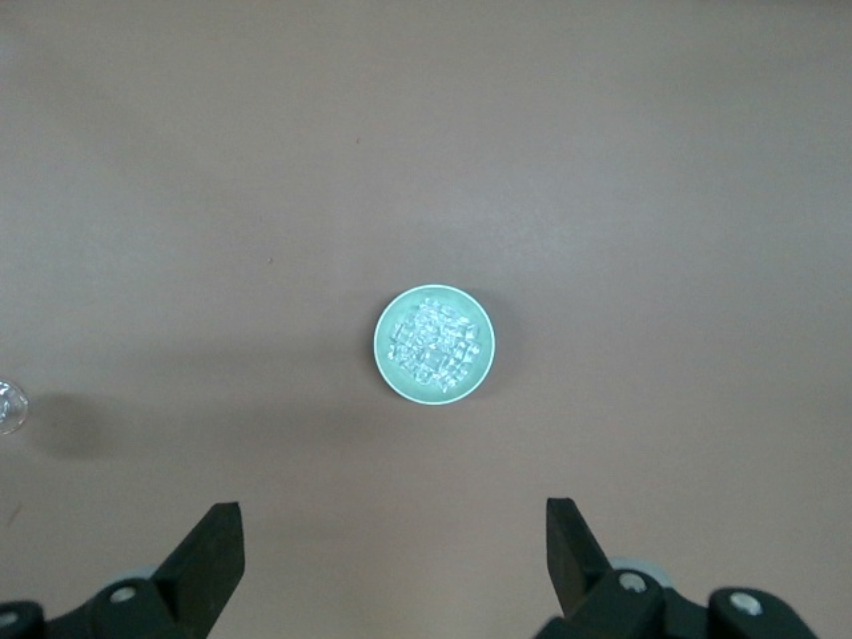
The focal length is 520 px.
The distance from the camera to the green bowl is 60.4 cm.
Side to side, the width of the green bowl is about 13.7 cm.
